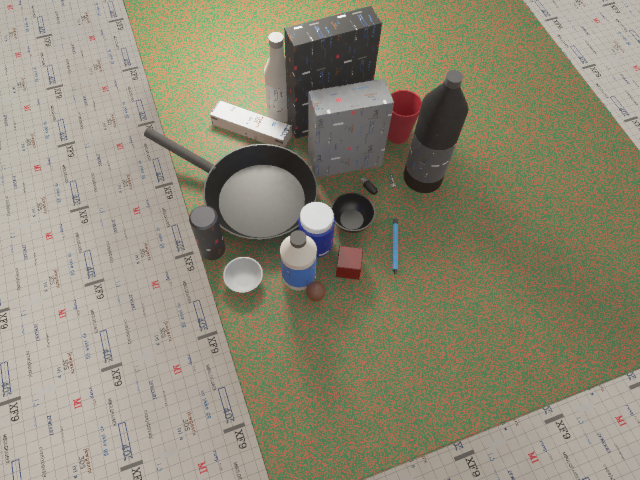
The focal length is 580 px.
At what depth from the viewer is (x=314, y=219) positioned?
1.104 meters

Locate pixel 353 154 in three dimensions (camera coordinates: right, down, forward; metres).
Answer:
(0.072, -0.184, 1.244)

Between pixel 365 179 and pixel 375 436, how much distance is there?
0.541 m

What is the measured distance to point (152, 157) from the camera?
2451 mm

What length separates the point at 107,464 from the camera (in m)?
1.868

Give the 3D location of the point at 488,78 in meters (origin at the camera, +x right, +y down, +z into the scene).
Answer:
(0.421, -0.404, 1.445)

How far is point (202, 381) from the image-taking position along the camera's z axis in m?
2.004

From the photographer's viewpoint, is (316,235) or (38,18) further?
(38,18)

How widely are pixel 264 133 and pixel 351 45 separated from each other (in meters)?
0.281

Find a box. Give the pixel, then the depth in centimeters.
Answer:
[250,124], 131.1 centimeters

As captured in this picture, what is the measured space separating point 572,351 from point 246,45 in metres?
1.047

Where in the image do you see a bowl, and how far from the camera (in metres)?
[353,212], 1.243 metres

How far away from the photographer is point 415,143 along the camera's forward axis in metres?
1.168

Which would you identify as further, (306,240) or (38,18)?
(38,18)

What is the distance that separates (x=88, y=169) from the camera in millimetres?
2414

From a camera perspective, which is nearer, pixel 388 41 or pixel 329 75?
pixel 329 75

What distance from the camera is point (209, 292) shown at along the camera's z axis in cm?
216.3

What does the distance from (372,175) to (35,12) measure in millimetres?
2385

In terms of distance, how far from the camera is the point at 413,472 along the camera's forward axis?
187.9 cm
